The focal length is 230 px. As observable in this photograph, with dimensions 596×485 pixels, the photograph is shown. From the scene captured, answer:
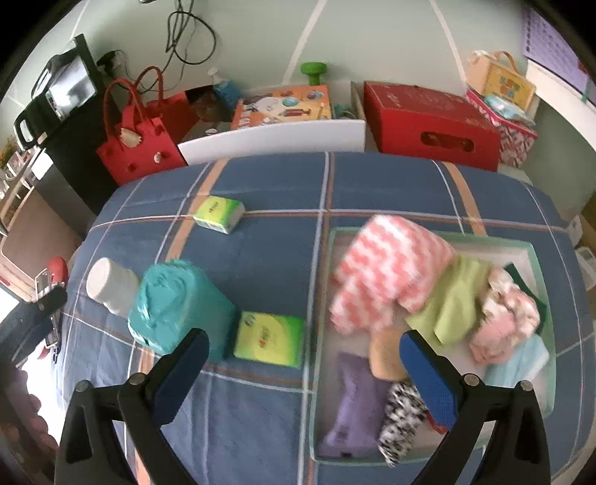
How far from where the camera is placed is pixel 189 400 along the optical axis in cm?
19.7

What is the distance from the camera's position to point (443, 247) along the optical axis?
17.4 cm

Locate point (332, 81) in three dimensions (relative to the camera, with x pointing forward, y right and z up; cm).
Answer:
(51.5, 9.0, 53.3)

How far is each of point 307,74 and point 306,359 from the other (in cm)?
66.0

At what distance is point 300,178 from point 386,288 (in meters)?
0.23

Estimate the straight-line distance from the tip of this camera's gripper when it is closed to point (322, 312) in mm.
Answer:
77

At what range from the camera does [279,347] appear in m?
0.20

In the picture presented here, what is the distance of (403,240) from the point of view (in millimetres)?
172

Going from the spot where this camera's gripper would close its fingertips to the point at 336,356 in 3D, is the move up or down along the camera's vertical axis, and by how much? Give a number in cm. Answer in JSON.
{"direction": "down", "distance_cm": 5.3}

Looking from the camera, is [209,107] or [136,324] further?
[209,107]

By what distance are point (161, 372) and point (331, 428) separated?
0.17m

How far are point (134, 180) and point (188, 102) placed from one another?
27.0 centimetres

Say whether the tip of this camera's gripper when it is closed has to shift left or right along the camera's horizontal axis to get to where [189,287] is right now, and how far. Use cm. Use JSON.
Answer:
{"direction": "left", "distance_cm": 9.2}

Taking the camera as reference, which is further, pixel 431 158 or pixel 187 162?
pixel 187 162

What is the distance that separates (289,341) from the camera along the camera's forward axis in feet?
0.66

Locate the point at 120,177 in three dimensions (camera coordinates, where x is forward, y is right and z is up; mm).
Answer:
(488, -537, 254)

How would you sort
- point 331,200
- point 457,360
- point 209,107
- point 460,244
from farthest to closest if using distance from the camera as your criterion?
point 209,107
point 331,200
point 460,244
point 457,360

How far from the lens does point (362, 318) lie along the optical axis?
7.72 inches

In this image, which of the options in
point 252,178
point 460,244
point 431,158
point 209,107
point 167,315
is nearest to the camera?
point 167,315

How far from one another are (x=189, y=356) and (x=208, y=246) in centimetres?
23.5

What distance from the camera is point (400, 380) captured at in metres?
0.16

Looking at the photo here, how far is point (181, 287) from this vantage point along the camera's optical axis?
0.17 m

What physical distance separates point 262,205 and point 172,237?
15.1 centimetres

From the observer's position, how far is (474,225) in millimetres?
259

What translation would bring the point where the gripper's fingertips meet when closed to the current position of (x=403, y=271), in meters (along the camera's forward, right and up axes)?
(0.033, 0.076, 0.030)

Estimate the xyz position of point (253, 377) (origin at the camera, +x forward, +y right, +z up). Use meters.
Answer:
(0.208, -0.049, -0.115)
